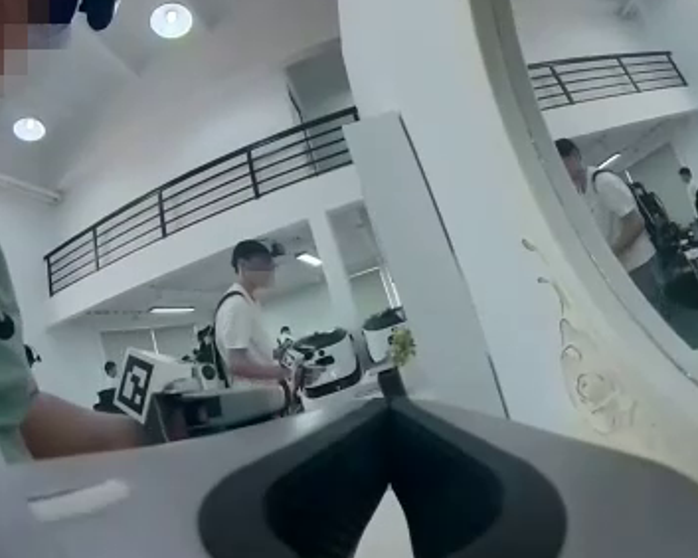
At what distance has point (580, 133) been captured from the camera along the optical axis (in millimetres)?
2877

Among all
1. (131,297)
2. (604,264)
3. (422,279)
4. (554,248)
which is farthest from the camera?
(131,297)

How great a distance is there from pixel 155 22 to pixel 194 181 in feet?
7.060

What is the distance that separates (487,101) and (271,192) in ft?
11.530

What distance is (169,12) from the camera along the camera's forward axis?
2.629 metres

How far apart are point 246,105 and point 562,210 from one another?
451.7 centimetres

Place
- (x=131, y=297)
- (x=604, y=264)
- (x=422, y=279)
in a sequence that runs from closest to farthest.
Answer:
(x=604, y=264)
(x=422, y=279)
(x=131, y=297)

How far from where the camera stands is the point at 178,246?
377.2cm

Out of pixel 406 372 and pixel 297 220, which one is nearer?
pixel 406 372

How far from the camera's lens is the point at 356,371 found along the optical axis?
2463 millimetres

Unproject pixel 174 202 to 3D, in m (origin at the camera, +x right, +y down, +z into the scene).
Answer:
(-2.451, -1.009, 3.876)

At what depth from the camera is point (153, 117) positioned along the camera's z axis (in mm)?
3939

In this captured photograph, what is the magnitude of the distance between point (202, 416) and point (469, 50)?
52.1 cm

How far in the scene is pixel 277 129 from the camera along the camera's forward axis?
3.689 m

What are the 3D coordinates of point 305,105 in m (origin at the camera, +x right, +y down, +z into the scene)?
(-0.681, -2.453, 3.885)

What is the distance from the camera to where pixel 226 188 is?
3.747m

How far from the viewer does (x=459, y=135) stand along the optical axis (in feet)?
1.658

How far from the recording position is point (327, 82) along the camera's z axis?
3820 mm

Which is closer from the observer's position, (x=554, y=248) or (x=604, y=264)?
(x=604, y=264)

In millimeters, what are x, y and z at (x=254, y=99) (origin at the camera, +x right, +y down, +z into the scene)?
(-1402, -2470, 3745)

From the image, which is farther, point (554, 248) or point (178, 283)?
point (178, 283)

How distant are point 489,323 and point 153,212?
15.085 ft

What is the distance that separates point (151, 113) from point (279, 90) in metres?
2.171
